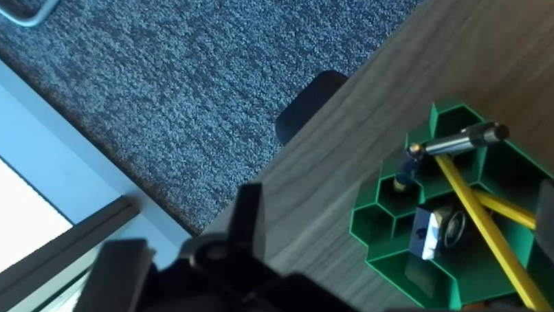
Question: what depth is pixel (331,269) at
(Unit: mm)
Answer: Approx. 356 millimetres.

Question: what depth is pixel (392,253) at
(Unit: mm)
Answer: Approx. 278 millimetres.

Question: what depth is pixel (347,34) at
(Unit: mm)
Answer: Approx. 1018 millimetres.

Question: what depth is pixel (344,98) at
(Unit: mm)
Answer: Approx. 324 millimetres.

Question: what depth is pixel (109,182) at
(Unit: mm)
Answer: Approx. 1228 millimetres.

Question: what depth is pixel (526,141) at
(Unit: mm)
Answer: Approx. 302 millimetres.

